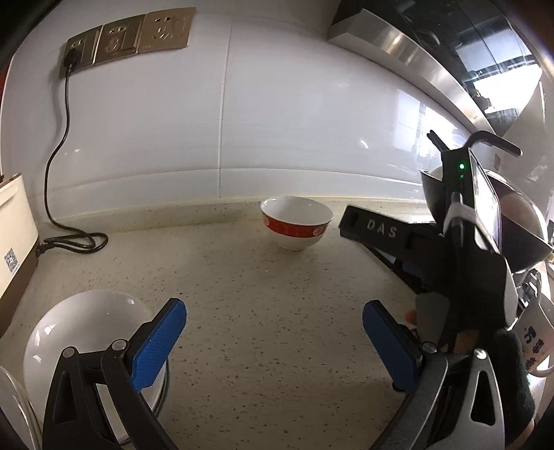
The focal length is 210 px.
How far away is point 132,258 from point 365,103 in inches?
19.16

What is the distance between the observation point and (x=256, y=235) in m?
0.329

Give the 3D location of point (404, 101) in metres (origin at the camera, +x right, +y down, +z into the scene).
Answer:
(0.305, -0.315, 0.355)

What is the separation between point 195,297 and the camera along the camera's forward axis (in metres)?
0.207

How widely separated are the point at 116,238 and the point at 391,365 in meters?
0.374

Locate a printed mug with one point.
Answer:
[533,343]

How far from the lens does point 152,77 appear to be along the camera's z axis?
0.212m

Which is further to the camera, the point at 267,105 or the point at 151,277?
the point at 267,105

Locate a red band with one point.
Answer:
(295, 230)

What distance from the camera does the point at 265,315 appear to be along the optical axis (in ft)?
0.649

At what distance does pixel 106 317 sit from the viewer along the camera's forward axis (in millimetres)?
151

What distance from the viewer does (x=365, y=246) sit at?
33.1 cm

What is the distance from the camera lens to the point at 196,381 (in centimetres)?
12.8

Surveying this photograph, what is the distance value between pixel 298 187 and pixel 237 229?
138 millimetres

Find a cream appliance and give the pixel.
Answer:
(14, 235)

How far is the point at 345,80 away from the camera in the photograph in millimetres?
302

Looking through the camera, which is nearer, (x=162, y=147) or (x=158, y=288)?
(x=158, y=288)

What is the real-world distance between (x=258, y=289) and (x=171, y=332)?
14.6cm

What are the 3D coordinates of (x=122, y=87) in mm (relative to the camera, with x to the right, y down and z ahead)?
(-230, -224, 199)
